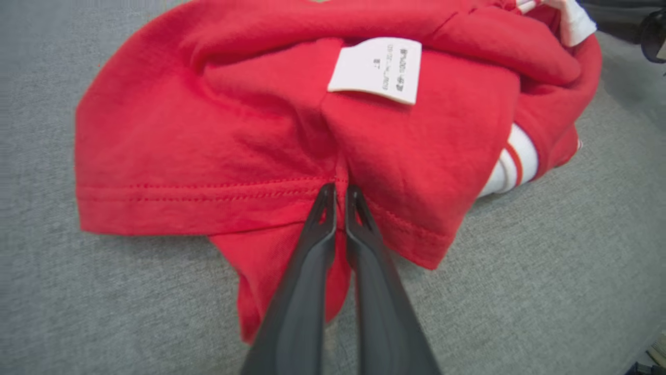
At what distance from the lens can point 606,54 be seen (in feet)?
0.734

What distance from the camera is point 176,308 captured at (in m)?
0.093

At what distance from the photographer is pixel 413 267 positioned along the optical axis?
0.366ft

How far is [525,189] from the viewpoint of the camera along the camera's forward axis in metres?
0.138

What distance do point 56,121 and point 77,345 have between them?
0.363ft

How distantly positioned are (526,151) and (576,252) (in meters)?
0.077

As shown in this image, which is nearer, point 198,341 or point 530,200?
point 198,341

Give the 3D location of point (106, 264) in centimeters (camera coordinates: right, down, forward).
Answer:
(-8.9, 3.4, 9.6)

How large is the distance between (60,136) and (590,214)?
0.288 meters

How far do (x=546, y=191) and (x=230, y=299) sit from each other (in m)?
0.171

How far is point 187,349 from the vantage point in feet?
0.291

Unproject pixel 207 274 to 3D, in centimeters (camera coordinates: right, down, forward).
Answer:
(-5.0, 3.8, 10.0)

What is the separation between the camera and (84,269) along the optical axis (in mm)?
94

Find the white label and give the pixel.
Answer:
(376, 69)

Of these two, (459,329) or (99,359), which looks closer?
(99,359)

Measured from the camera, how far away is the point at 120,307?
0.298 ft

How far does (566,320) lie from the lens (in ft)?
0.375
